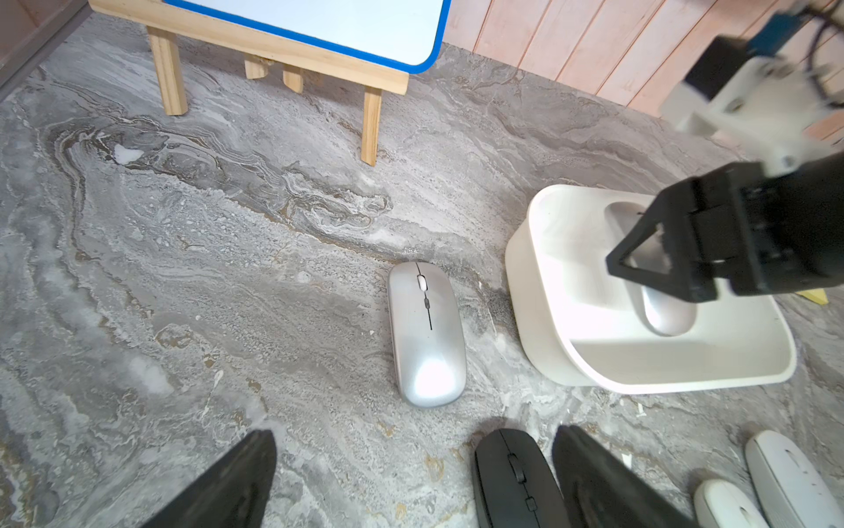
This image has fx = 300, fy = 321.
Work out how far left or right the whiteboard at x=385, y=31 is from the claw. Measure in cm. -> I'd say 2.2 centimeters to the left.
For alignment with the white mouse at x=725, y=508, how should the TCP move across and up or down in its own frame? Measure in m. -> Aligning the claw with the white mouse at x=725, y=508 in the tool frame takes 0.243 meters to the right and 0.172 meters down.
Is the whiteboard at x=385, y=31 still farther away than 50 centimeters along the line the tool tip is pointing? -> No.
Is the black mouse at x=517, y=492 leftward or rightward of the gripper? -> Pretty sure it's right.
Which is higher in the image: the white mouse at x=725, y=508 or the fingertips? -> In the image, the fingertips appear higher than the white mouse at x=725, y=508.
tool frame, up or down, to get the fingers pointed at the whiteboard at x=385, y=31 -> To aim directly at the whiteboard at x=385, y=31, the end effector must shift, in its own frame, up.
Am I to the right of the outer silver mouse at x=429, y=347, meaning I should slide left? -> No.
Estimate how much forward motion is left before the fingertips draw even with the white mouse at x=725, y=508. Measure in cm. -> Looks like 6.4 centimeters.
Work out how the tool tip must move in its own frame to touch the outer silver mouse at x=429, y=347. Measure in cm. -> It's 1.0 centimeters to the right, 5.7 centimeters down and 10.7 centimeters forward in the gripper's frame.
